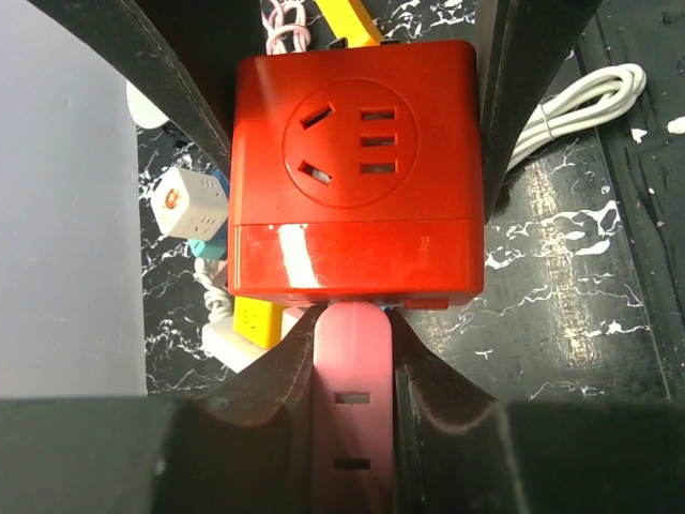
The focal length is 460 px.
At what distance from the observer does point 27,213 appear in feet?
2.259

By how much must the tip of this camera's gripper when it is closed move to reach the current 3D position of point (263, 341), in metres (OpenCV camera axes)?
(-0.086, 0.070, 0.343)

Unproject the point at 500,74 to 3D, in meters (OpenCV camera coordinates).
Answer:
(0.031, -0.036, 0.090)

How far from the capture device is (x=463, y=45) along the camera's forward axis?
0.345ft

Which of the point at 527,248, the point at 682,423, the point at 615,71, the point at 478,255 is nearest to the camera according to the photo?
the point at 682,423

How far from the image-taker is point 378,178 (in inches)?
4.05

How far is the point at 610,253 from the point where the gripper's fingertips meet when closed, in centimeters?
29.2

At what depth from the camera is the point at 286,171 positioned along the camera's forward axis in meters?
0.107

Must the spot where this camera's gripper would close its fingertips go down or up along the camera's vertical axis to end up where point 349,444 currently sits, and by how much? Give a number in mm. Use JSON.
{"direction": "down", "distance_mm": 19}

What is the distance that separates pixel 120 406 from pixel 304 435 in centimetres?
6.7

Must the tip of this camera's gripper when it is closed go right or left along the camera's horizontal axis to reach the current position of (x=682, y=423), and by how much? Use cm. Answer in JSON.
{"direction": "right", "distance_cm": 2.0}

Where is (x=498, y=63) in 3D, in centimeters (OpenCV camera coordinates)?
(3.0, -3.8, 8.9)

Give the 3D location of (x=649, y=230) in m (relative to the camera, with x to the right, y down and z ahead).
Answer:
(0.234, -0.020, 0.340)

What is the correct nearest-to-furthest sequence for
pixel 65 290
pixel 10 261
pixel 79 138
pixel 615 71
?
pixel 615 71
pixel 10 261
pixel 65 290
pixel 79 138

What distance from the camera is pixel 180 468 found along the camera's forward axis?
1.66 inches

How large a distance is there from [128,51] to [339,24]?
0.454m

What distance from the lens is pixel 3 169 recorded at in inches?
26.72

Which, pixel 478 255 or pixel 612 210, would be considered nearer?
pixel 478 255

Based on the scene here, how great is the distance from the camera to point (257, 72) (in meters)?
0.112

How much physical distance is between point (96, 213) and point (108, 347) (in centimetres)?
21.8

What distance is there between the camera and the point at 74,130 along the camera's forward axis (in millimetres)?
775

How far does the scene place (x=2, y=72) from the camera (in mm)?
710

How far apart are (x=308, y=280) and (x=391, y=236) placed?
0.020m

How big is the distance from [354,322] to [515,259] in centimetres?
33.5

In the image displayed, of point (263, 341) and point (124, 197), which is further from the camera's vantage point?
point (124, 197)

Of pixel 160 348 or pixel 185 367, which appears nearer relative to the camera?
pixel 185 367
